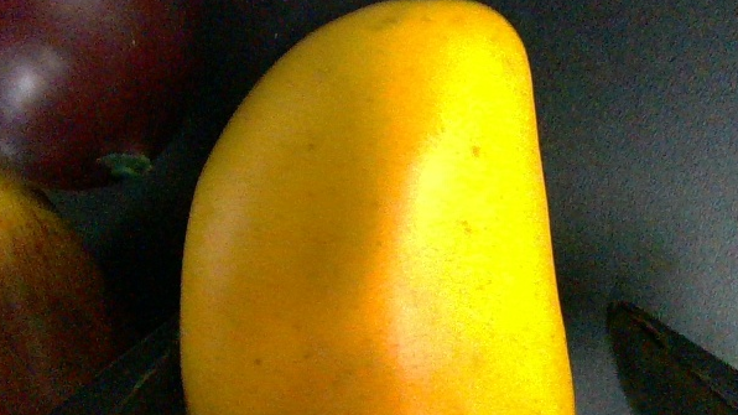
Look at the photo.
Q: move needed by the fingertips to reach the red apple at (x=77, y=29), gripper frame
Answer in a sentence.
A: Go 5.0 cm left, 5.7 cm up and 0.3 cm back.
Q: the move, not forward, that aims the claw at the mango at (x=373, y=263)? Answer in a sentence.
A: Slide 0.8 cm left and 3.3 cm up.
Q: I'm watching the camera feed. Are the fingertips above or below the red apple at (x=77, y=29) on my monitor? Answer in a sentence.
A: The fingertips appear below the red apple at (x=77, y=29) in the photo.
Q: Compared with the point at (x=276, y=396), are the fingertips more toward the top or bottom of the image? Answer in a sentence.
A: The fingertips are closer to the top edge than the point at (x=276, y=396).
